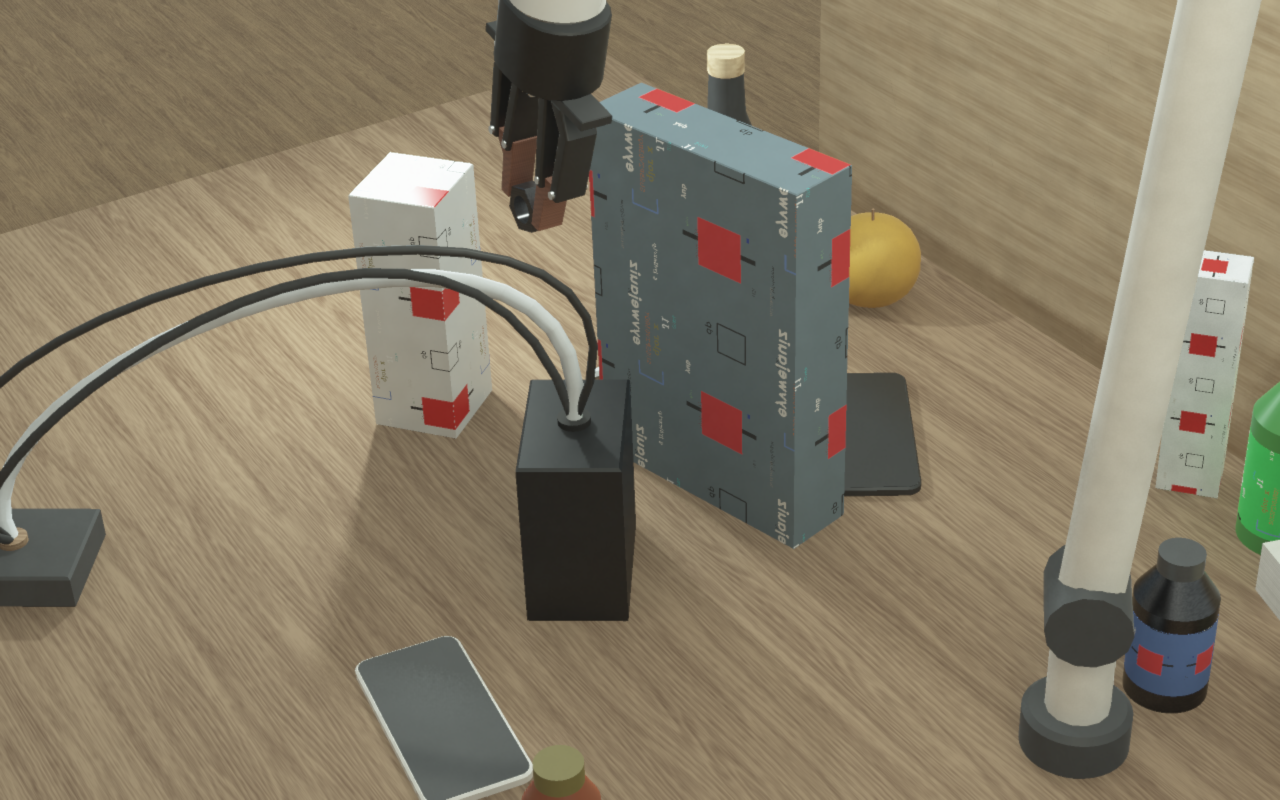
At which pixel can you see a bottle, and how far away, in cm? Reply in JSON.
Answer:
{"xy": [1172, 630], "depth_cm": 136.7}

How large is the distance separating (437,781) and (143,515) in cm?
39.3

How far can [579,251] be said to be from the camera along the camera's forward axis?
6.364ft

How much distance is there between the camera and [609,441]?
1455 mm

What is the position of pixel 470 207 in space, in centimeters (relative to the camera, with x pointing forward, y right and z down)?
(164.7, -13.0, -14.8)

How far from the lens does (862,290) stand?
1.802m

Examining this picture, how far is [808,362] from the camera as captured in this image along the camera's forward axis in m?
1.485

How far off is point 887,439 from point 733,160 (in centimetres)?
31.7

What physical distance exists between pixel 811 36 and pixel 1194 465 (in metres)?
3.065

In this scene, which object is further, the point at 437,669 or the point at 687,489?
the point at 687,489

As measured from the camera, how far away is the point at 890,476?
5.318 ft

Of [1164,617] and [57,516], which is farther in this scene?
[57,516]

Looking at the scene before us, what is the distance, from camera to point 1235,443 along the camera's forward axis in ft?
6.816

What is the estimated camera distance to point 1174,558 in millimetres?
1360

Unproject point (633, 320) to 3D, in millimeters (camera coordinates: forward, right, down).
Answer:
(1584, -5, -59)

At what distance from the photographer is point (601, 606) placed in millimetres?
1493

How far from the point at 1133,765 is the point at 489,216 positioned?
34.60 inches

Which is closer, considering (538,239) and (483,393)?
(483,393)
